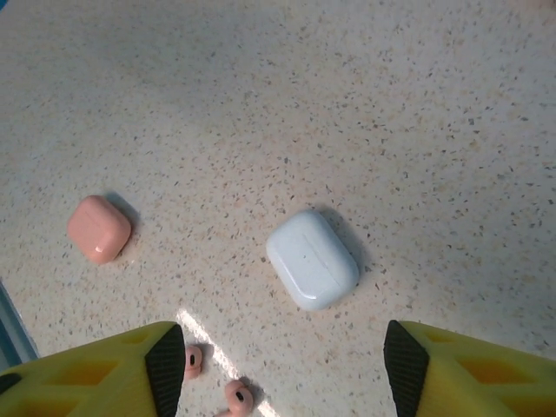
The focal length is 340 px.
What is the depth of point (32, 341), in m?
0.29
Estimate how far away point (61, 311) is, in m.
0.29
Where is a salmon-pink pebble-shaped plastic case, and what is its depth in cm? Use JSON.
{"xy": [99, 229], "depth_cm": 27.1}
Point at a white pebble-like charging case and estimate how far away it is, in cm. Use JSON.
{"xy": [314, 264], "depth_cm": 20.2}
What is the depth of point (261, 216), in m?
0.25
